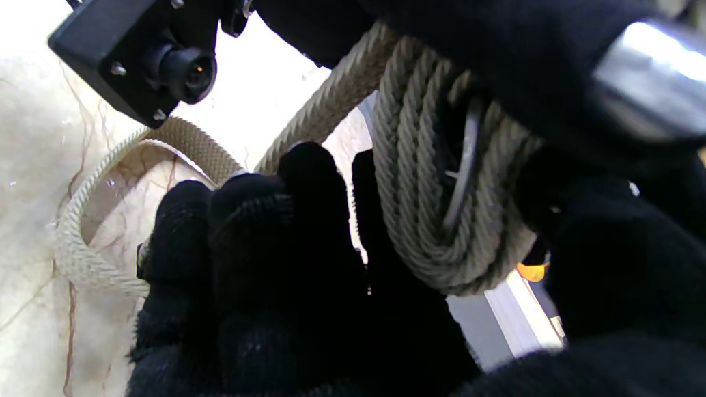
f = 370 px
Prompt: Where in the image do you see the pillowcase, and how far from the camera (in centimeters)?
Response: I can't spot any pillowcase.

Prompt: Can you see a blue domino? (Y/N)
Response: N

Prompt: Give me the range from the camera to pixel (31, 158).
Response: approx. 20.0 centimeters

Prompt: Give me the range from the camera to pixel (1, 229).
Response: approx. 16.9 centimeters

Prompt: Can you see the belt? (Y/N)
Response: Y

